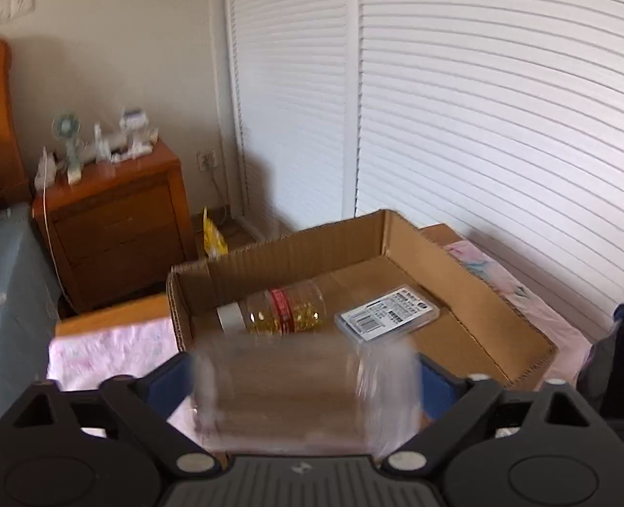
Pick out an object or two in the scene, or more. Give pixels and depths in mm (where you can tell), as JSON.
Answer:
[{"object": "cardboard box", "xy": [489, 333], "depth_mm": 287}, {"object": "flat clear case", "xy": [390, 316]}, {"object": "clear plastic jar", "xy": [305, 393]}]

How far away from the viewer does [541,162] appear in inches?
16.86

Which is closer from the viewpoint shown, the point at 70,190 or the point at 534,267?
the point at 534,267

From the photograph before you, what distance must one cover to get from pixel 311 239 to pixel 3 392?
0.518 metres

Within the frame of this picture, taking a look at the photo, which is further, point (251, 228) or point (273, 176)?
point (251, 228)

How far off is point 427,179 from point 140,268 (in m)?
0.895

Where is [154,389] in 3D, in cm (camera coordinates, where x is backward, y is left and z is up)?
(-10.0, 5.0, -4.3)

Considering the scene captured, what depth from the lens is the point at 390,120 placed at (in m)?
0.661

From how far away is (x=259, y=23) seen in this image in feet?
3.173

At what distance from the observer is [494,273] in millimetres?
413

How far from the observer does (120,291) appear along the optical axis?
105.8 cm

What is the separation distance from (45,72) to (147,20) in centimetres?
41.0

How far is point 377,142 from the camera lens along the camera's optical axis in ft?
2.340

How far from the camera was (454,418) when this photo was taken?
7.3cm

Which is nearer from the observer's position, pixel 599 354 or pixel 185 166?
pixel 599 354

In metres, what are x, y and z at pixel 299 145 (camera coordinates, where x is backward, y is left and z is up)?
(-1.027, 0.036, 0.317)

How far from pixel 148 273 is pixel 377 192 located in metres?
0.772

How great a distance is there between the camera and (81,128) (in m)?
1.049
